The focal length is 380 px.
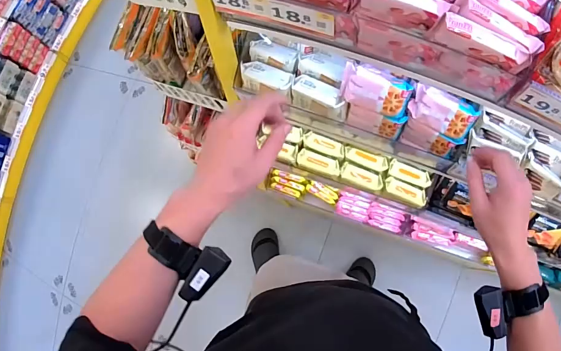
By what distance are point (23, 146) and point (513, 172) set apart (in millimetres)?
2414

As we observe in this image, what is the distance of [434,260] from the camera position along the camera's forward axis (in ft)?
5.067

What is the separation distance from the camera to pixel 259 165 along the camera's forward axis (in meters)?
0.430

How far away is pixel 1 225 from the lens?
185.8cm

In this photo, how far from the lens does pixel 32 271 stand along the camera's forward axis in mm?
1852

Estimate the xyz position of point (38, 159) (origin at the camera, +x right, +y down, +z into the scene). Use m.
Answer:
(-1.488, -0.121, 1.949)

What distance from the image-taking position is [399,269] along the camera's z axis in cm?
152.7

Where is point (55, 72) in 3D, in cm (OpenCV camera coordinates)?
(-140.4, -64.9, 195.6)

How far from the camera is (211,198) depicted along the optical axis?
0.412 metres

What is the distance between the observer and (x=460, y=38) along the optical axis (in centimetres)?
35.2

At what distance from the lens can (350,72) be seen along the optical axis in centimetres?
59.0

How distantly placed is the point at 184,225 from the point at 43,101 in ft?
6.919

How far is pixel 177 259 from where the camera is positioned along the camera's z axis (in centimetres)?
40.1

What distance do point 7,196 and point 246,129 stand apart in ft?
7.306

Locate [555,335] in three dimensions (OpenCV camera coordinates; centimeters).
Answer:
(34.2, 20.0, 34.7)
